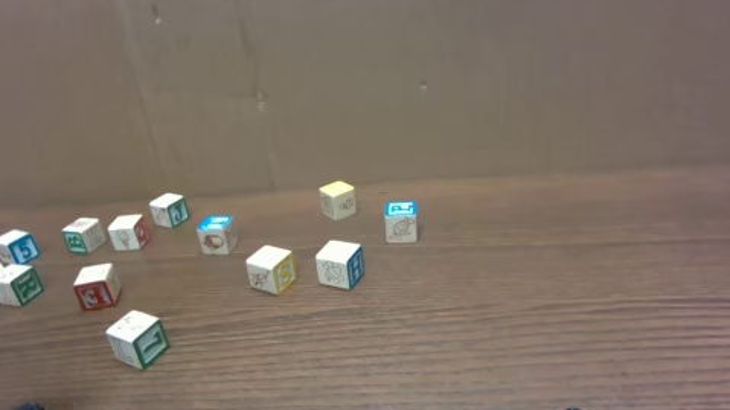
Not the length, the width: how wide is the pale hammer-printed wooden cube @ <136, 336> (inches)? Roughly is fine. around 2 in
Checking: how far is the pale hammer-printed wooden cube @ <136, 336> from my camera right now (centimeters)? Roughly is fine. around 36 cm
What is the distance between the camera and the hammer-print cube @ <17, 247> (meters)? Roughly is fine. around 0.55 m
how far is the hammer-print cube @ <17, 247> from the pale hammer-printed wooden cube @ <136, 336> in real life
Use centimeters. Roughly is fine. around 28 cm
